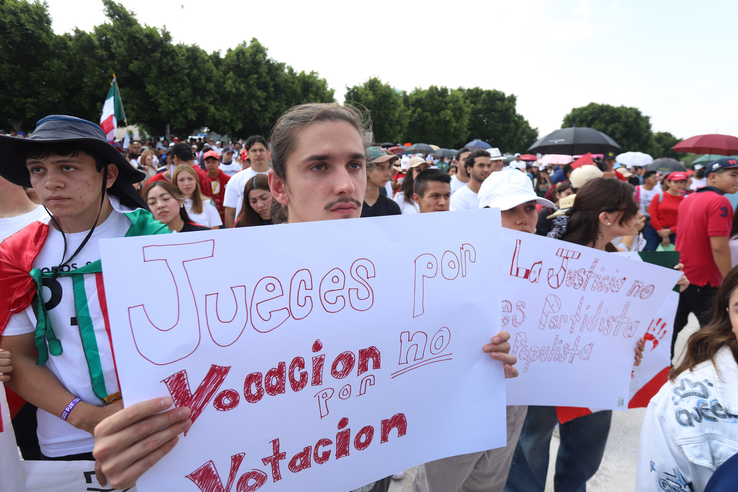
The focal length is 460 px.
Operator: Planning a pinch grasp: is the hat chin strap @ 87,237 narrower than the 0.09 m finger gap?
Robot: No.
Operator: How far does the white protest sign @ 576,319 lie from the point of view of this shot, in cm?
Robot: I'd say 137.6 cm.
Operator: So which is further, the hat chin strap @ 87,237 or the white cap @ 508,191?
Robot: The white cap, by depth.
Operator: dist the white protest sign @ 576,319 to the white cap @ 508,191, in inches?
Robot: ~18.0 in
